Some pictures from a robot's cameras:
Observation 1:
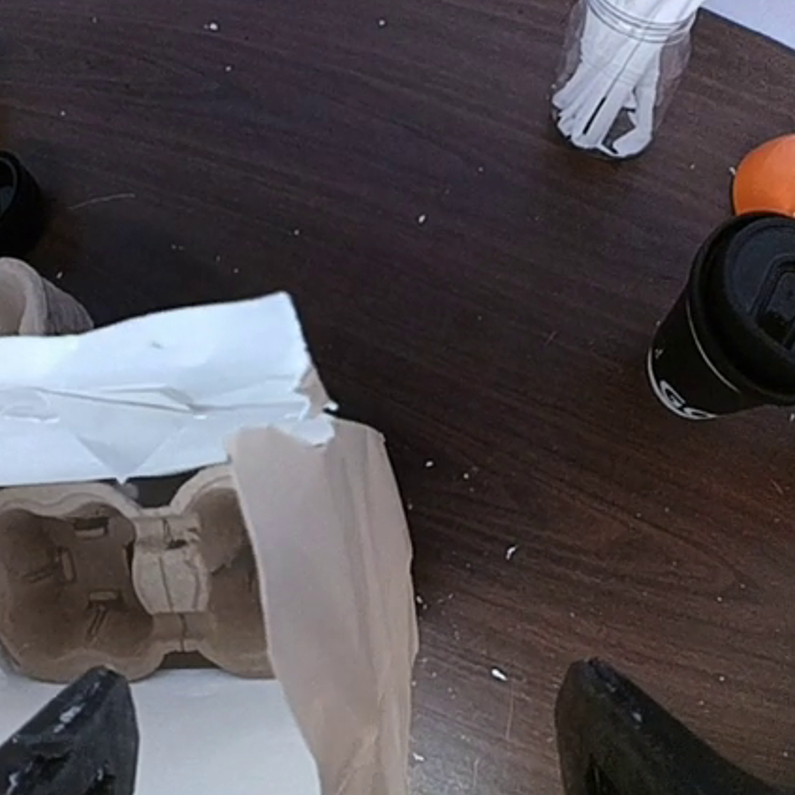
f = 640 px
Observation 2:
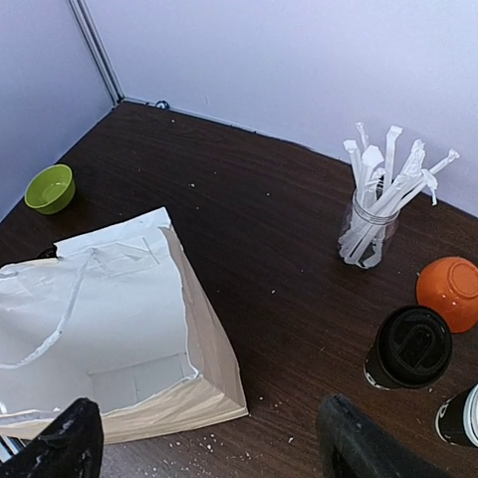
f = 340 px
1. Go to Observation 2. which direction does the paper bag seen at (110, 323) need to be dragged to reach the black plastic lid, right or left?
right
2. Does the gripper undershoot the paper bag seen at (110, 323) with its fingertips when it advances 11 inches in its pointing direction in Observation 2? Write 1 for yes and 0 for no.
0
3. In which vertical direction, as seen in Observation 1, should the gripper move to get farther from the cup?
down
